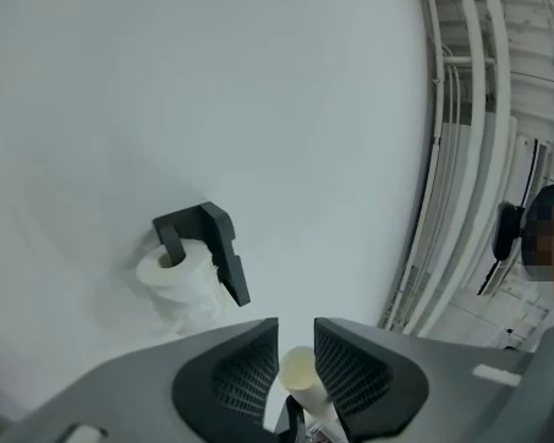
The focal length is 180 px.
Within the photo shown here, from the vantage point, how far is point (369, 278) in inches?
38.98

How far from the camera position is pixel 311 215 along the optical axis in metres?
0.50

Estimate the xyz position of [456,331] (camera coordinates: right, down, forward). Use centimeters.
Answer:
(204.0, 126.7, 133.6)

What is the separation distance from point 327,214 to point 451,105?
1385 mm

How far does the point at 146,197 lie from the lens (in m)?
0.26

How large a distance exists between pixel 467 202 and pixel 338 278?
1190 millimetres

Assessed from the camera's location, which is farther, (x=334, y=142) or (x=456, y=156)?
(x=456, y=156)

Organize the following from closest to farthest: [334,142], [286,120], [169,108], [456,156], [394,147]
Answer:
[169,108], [286,120], [334,142], [394,147], [456,156]

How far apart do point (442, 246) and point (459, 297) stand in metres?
0.73

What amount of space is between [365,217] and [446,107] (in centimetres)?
118.8

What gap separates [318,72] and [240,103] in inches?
9.23

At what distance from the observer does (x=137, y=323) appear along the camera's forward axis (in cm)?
28.5

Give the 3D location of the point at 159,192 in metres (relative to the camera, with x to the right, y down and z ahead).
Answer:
(-0.186, -0.046, 0.270)

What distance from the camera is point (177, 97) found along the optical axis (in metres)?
0.24

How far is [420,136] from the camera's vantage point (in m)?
0.96

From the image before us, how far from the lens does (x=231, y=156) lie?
0.33 m

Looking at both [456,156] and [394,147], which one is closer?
[394,147]

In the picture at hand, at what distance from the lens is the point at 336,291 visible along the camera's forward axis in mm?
750

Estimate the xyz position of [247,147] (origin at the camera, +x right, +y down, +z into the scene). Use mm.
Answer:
(-57, -140, 338)

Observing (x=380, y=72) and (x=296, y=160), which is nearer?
(x=296, y=160)

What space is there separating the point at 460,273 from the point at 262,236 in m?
1.74

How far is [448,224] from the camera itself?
1.15 meters

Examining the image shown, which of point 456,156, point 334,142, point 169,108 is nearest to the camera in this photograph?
point 169,108
